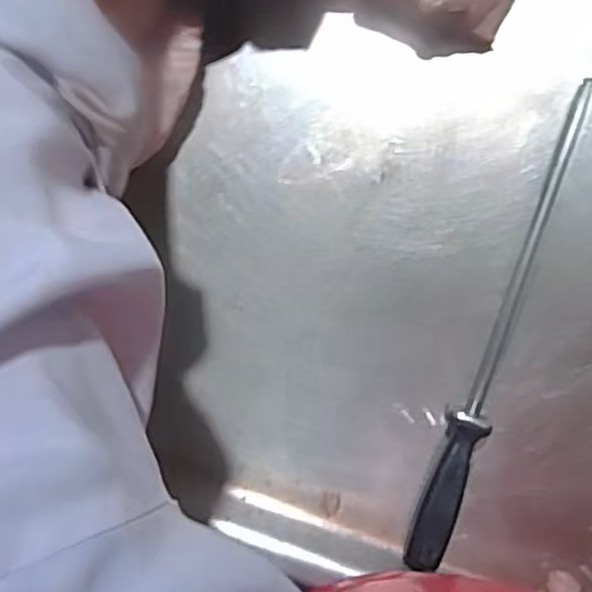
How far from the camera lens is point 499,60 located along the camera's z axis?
22.97 inches

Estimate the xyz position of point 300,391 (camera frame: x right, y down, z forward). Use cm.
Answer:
(0.5, 8.0, 63.2)

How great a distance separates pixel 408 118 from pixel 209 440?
332 mm

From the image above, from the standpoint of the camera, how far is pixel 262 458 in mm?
635

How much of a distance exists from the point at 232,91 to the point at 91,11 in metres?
0.296

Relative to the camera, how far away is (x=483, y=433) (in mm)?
571

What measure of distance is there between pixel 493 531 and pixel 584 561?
7.6cm

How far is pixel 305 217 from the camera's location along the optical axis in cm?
61.5

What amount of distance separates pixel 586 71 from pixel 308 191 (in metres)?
0.260

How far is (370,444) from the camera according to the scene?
2.044ft

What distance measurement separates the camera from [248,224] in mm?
618

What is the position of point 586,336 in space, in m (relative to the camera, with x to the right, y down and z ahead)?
(0.239, 0.031, 0.578)

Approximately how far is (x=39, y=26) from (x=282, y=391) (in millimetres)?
398

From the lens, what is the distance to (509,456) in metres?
0.596

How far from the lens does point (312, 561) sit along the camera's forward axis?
1.968 feet

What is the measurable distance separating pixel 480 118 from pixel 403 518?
1.132 feet

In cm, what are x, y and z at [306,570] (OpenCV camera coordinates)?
(1.0, 21.6, 59.8)

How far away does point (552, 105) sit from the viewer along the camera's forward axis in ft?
1.897
